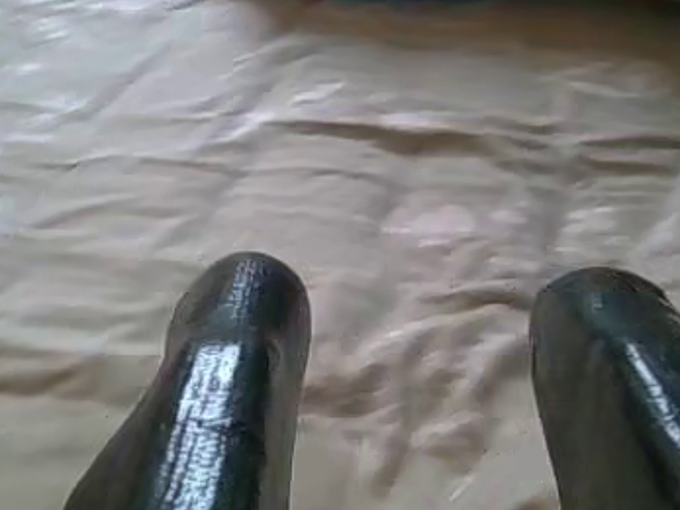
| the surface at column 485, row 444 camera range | 458 mm |
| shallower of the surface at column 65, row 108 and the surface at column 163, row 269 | The surface at column 163, row 269 |
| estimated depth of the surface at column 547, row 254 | 599 mm |
